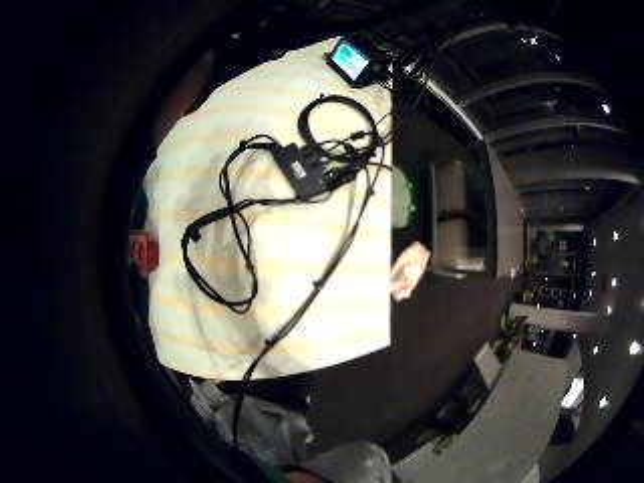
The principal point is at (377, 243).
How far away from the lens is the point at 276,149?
0.190 metres

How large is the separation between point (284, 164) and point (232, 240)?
0.133 metres

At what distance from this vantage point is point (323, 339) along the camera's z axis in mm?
246

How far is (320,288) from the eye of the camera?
0.234 m

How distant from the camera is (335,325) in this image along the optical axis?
10.26 inches

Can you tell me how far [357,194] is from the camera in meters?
0.288

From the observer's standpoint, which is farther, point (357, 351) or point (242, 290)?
point (357, 351)

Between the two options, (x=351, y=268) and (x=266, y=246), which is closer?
(x=266, y=246)

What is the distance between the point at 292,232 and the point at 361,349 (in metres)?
0.256

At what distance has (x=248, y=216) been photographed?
182 mm

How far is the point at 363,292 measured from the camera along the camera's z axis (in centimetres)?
29.6

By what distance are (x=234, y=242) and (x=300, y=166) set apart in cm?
14.7

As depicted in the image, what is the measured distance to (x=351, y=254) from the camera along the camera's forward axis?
0.283 m

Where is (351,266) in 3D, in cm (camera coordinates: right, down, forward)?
(-4.6, 4.0, 28.2)

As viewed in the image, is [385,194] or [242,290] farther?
[385,194]

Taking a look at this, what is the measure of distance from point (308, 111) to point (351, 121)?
0.091 meters

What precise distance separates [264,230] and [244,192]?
0.065 metres

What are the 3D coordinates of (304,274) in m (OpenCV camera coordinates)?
(-0.111, 0.048, 0.234)

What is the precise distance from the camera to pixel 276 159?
7.68 inches

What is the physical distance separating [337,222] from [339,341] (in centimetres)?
21.4

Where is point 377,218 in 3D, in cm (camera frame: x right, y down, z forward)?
(0.0, -4.9, 31.6)
